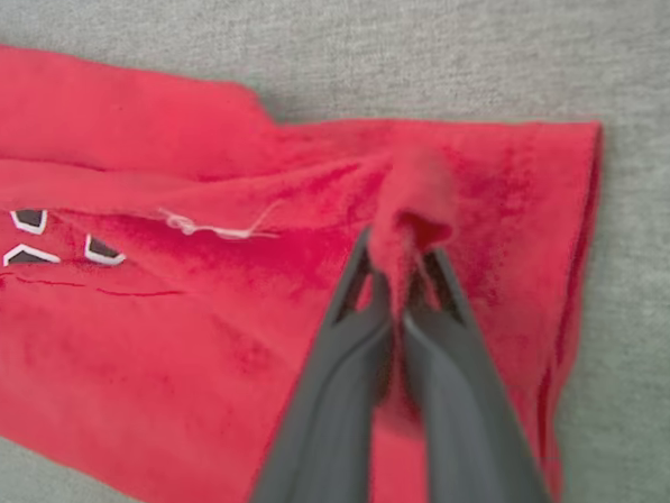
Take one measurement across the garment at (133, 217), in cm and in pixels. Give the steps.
Actual size ≈ 13.6 cm
Edge pixels: (95, 480), (155, 72)
Size in the image = √((155 − 95)² + (480 − 72)²) = 412 px
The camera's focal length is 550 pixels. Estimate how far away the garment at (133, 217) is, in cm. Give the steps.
Depth = focal length × actual size ÷ size in the image = 550 × 13.6 ÷ 412 = 18.2 cm
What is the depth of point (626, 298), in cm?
11.4
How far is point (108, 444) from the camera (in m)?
0.175
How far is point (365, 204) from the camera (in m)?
0.131
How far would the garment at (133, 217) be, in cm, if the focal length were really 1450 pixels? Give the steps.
Depth = focal length × actual size ÷ size in the image = 1450 × 13.6 ÷ 412 = 47.9 cm
